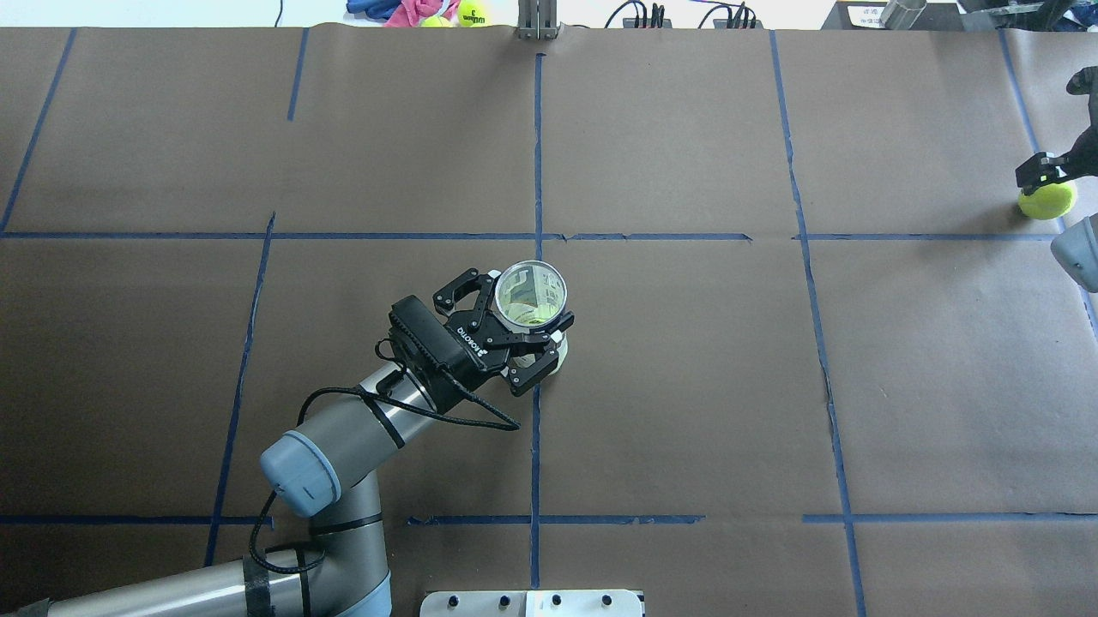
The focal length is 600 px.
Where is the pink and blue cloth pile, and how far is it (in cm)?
(395, 13), 116.5 cm
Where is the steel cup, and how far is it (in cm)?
(897, 14), 107.9 cm
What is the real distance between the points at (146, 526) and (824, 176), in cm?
106.4
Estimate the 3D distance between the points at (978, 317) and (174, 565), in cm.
111.9
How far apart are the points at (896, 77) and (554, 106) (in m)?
0.584
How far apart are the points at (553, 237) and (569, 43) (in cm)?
37.0
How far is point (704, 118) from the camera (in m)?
0.975
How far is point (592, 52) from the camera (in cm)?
102.6
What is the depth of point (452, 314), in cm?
63.4
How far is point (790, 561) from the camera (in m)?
0.739
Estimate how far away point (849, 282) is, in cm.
87.6
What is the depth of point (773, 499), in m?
0.767
